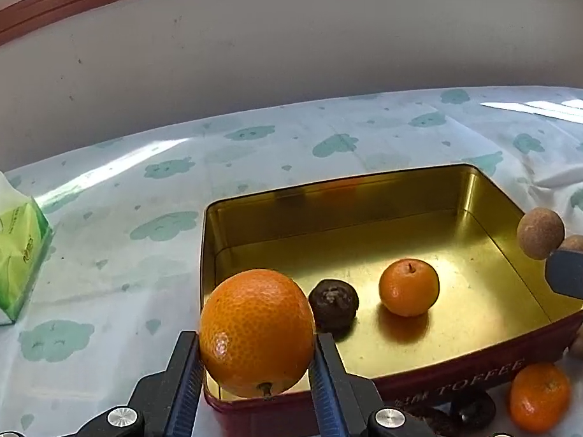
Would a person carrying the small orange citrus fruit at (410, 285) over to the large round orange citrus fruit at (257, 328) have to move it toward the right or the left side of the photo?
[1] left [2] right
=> 1
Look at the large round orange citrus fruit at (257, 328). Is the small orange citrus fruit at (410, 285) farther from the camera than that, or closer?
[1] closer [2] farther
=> 2
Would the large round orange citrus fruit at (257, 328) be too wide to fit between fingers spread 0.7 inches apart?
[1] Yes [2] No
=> 1
